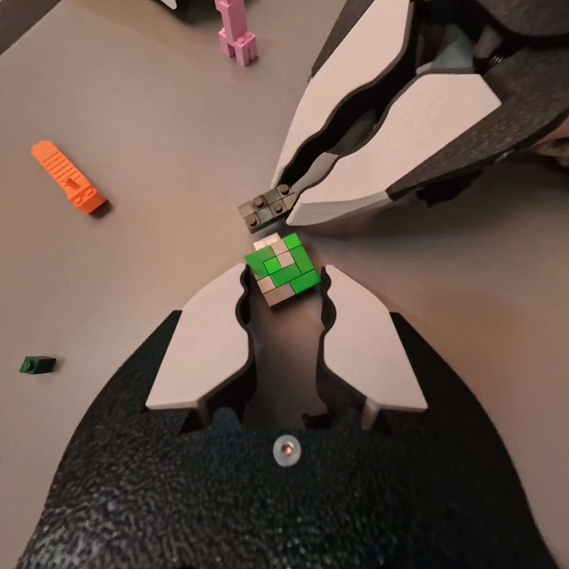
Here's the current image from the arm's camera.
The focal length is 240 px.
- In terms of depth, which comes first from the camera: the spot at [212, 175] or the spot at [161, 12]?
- the spot at [212, 175]
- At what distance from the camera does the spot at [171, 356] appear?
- 7.4 cm
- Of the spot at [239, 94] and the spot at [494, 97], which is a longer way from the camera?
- the spot at [239, 94]
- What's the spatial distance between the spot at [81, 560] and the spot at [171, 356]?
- 4.2 cm
